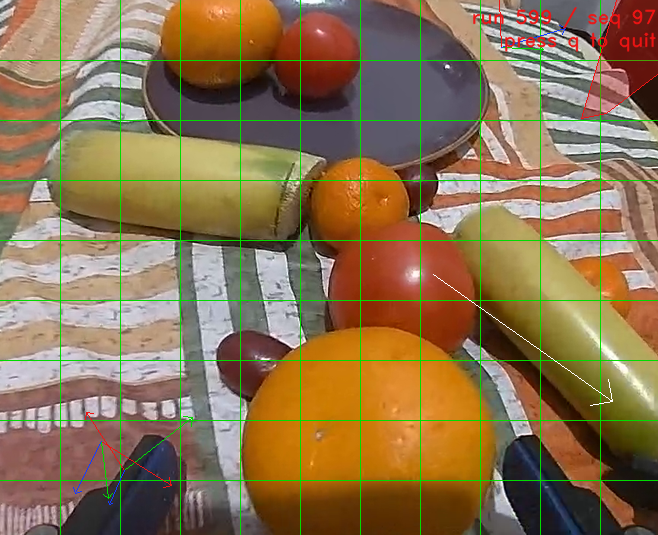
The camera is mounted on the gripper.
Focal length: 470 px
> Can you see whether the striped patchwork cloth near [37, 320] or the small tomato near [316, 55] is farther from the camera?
the small tomato
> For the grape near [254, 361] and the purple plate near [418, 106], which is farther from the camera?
the purple plate
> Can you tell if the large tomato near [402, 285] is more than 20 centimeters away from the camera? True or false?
false
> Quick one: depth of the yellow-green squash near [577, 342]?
13.4 centimeters
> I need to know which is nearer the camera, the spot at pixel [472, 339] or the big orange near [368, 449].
the big orange near [368, 449]
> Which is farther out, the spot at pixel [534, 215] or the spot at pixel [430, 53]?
the spot at pixel [430, 53]
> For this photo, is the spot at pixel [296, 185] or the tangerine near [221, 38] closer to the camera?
the spot at pixel [296, 185]
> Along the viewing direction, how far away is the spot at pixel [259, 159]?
16.4 centimeters
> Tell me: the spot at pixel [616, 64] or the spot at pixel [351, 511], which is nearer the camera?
the spot at pixel [351, 511]
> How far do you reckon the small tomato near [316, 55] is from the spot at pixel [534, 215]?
13.2 centimeters
